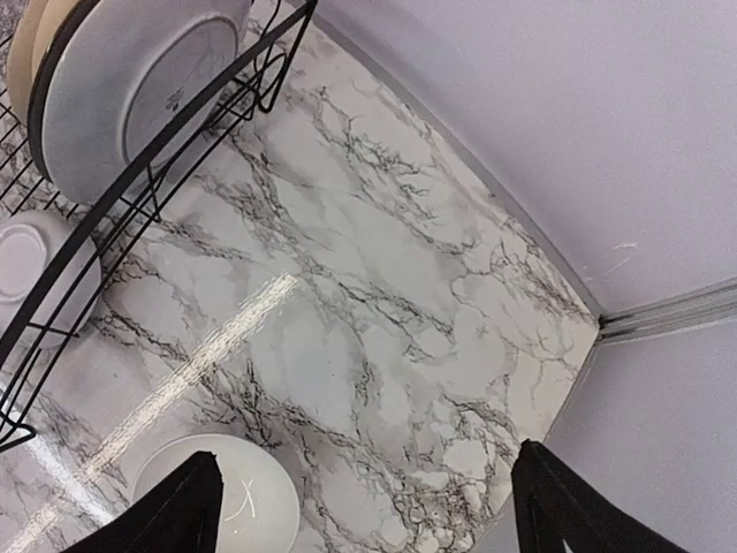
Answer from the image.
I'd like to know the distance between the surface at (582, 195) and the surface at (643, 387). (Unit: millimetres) About 241mm.
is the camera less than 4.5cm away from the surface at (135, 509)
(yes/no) no
